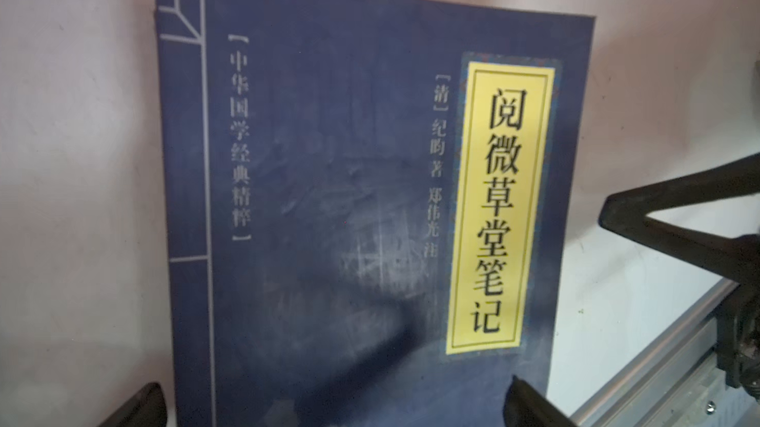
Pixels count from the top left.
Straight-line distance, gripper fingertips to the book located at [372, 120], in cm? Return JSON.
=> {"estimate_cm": 7.6}
